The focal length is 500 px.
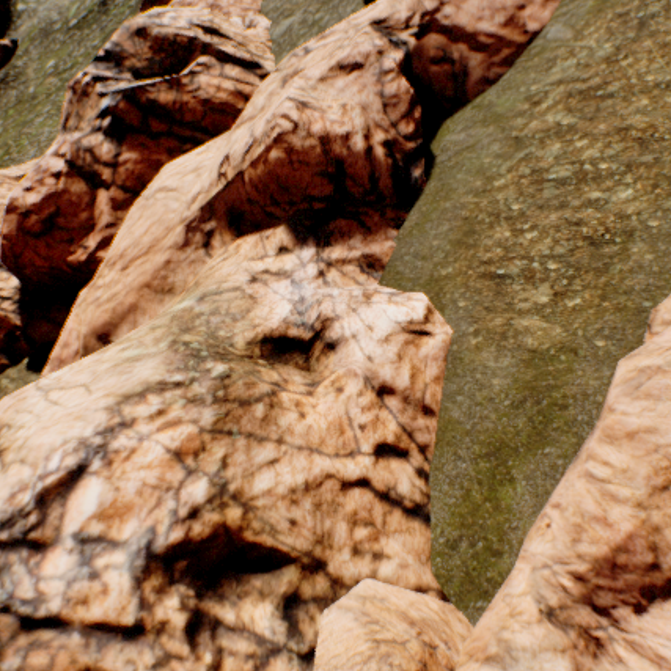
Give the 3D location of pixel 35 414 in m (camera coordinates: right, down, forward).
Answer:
(-5.60, 1.45, 9.44)

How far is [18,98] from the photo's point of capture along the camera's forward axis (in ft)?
163

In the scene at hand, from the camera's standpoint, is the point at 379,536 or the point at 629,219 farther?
the point at 629,219

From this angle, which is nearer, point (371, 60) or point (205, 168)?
point (371, 60)

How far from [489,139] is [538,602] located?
1200cm

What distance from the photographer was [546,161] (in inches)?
510

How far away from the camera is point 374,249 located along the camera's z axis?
547 inches

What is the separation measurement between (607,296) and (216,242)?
11.2 meters

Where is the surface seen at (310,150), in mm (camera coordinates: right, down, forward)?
(-710, -5280, 14021)

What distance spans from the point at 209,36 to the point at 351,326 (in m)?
20.2

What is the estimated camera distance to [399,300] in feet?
41.3

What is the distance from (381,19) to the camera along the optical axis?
52.8ft

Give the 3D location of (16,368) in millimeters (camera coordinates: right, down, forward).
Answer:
(-14567, 1461, 22998)

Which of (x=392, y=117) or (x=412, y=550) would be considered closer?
(x=412, y=550)

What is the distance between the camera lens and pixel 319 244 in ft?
46.6

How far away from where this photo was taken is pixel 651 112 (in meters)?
12.0

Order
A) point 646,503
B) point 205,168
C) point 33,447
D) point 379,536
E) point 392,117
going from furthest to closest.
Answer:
point 205,168
point 392,117
point 379,536
point 33,447
point 646,503

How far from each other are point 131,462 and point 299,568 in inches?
129

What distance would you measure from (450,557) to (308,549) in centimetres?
286

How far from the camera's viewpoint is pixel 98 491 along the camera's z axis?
314 inches

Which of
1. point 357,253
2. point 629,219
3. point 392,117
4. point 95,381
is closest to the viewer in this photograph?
point 95,381

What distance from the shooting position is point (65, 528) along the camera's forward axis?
7562 millimetres

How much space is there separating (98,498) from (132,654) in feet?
7.27
